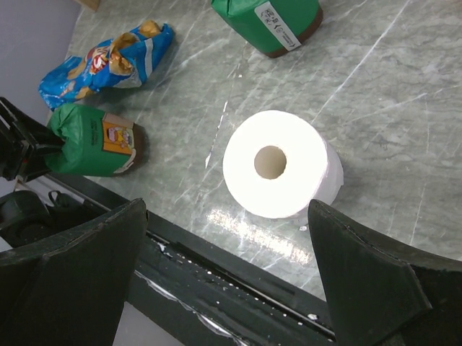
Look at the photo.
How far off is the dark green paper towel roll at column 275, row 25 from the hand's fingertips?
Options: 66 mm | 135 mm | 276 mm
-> 276 mm
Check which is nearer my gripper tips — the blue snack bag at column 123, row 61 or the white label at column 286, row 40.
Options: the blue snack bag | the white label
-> the white label
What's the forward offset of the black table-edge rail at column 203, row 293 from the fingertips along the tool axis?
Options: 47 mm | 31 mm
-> 47 mm
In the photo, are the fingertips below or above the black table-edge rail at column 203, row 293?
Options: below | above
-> above
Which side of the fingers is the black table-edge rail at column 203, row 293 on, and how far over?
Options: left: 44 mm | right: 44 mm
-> left: 44 mm
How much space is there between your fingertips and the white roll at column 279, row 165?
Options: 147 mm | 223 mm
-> 147 mm
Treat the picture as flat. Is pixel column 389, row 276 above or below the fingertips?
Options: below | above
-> below
